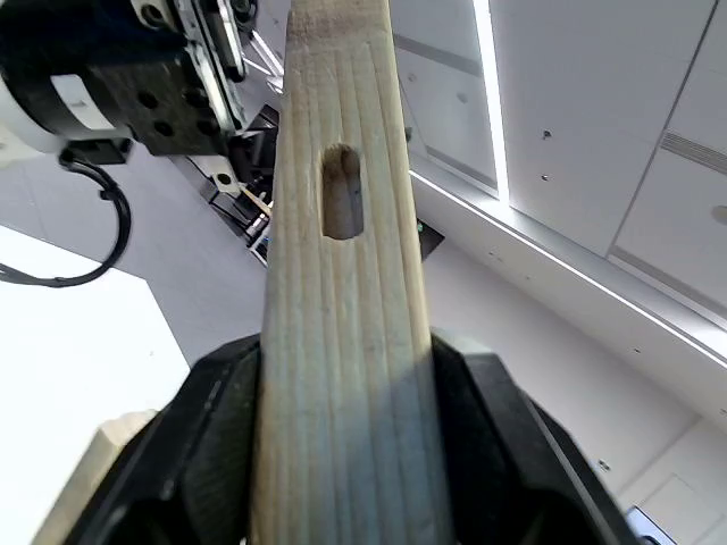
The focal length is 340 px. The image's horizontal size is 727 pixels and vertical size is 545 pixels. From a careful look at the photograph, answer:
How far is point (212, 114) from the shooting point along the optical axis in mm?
136

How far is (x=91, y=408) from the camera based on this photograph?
451mm

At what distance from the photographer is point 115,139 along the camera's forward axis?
0.521 feet

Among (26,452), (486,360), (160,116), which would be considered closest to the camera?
(486,360)

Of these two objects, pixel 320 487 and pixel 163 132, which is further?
pixel 163 132

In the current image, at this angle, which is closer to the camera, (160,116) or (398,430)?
(398,430)

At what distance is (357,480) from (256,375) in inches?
1.24

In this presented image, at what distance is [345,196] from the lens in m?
0.108

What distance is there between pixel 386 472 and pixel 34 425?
49.7 centimetres

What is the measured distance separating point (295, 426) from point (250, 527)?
2.0 cm

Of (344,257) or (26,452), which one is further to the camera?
(26,452)

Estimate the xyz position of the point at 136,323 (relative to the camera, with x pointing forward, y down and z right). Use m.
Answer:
(0.653, 0.041, -0.418)

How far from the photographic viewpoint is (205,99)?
13.1 centimetres

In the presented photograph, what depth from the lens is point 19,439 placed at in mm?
359

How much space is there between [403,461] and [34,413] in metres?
0.509

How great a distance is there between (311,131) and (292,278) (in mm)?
50

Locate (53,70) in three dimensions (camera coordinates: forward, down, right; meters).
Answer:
(0.124, -0.085, -0.112)

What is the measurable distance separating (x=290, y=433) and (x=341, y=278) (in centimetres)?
3.8

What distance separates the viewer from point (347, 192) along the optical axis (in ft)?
0.354

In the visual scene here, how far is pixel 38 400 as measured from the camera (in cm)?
40.8

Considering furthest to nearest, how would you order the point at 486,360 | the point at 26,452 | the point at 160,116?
the point at 26,452 → the point at 160,116 → the point at 486,360

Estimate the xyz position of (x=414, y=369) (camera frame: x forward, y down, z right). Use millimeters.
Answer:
(77, 15, 12)

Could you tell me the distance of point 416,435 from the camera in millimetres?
71
